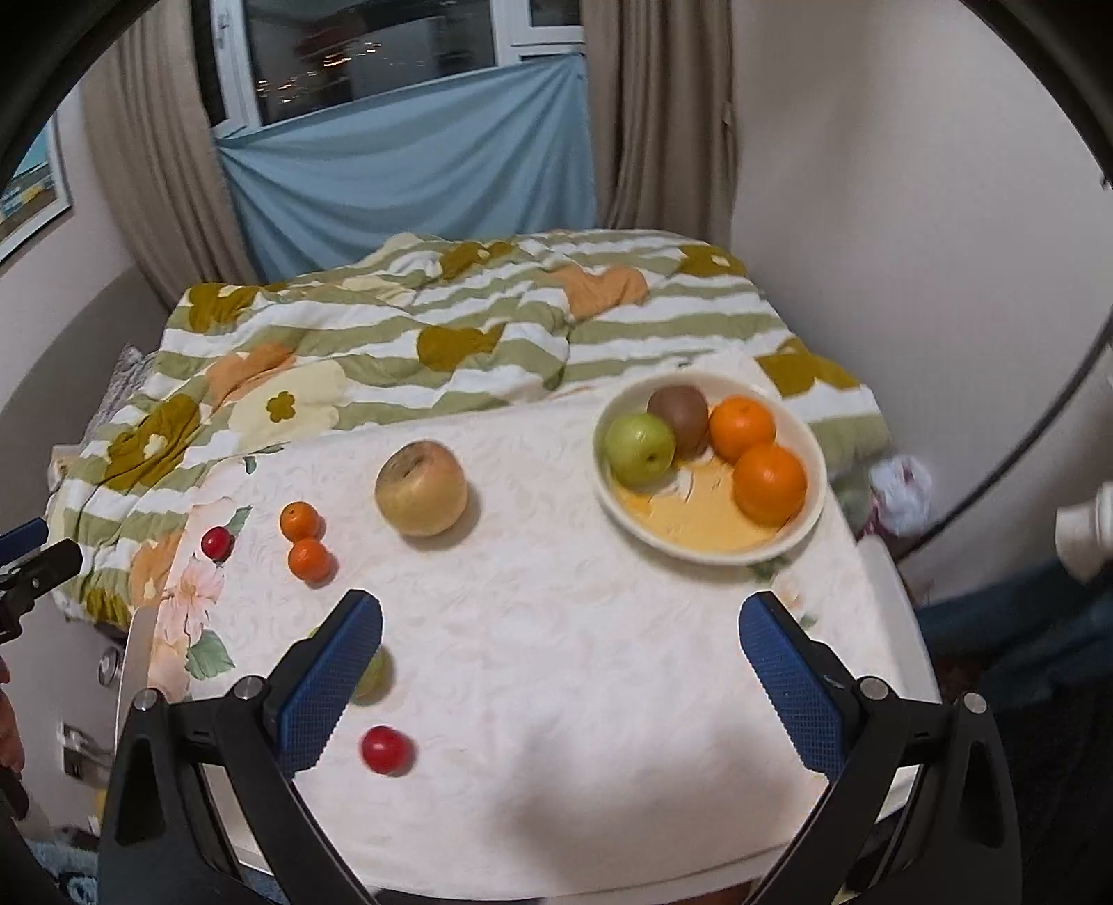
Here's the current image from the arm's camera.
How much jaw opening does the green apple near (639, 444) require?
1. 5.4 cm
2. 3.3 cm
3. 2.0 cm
1

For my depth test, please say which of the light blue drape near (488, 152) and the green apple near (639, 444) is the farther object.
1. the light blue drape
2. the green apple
1

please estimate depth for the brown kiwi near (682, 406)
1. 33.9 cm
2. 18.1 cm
1

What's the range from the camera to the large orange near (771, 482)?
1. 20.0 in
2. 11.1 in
2

